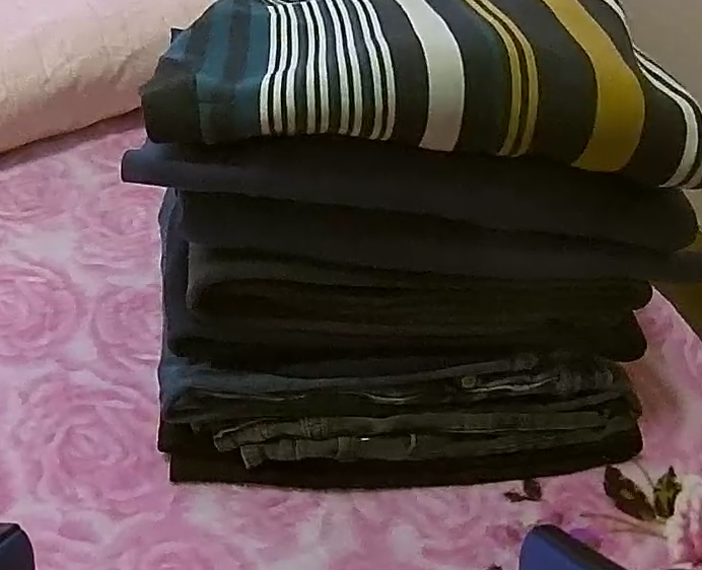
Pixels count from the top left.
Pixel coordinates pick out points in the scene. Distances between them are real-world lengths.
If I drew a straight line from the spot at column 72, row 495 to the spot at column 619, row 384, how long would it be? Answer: 41.8 centimeters
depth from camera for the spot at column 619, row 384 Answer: 55.1 centimeters
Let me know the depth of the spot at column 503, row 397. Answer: 52.6 centimeters
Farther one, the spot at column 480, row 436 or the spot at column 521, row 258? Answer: The spot at column 480, row 436
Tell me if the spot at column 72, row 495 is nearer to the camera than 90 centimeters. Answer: Yep
